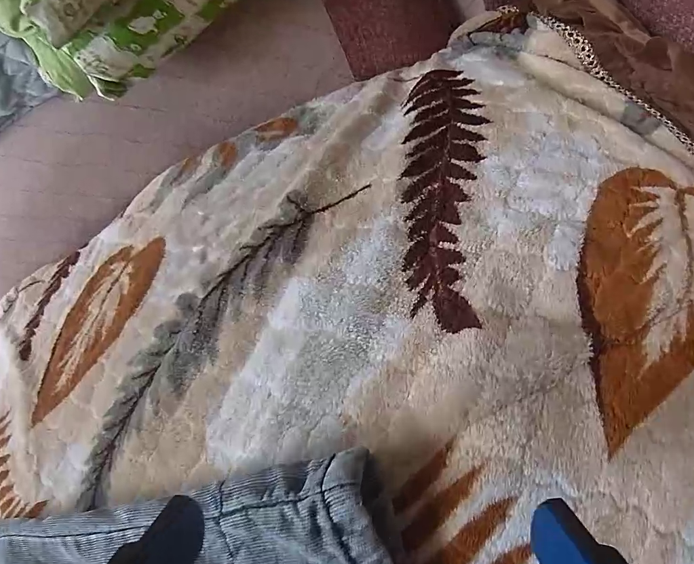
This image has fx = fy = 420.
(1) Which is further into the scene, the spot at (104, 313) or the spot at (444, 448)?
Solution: spot at (104, 313)
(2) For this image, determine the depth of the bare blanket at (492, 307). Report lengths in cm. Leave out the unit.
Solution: 17.0
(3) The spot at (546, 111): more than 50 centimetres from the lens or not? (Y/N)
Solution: N
